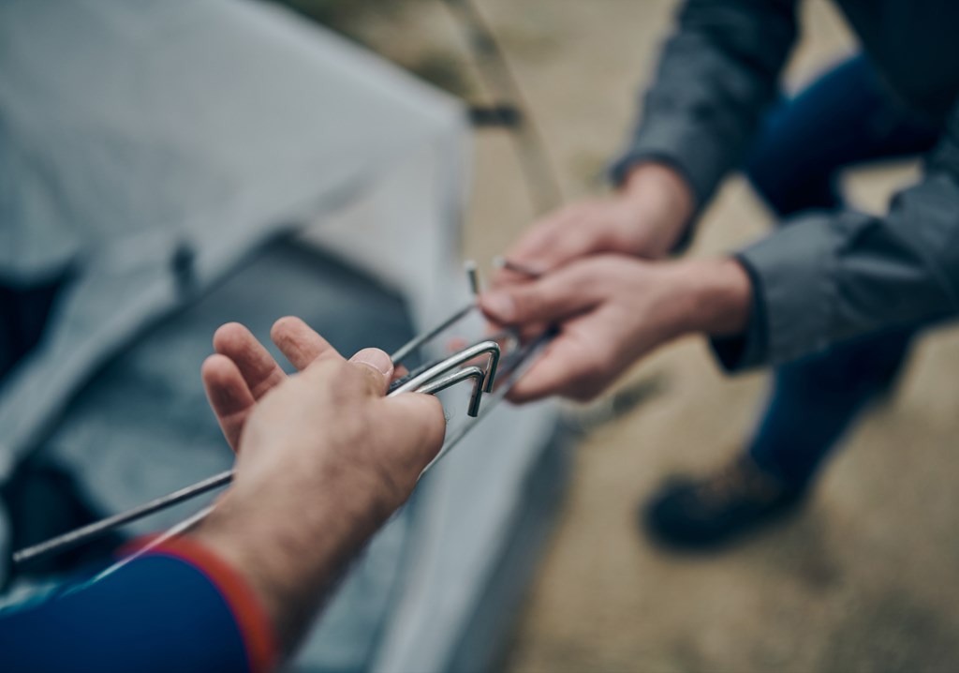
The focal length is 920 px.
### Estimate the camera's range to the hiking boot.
The hiking boot sits about 1.40 m away.

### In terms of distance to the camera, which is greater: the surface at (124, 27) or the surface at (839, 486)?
I'd go with the surface at (839, 486).

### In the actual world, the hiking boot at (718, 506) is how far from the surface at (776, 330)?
Roughly 0.60 m in a straight line.

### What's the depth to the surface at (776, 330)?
The depth is 0.86 m.

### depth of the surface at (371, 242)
Approximately 1.34 m.

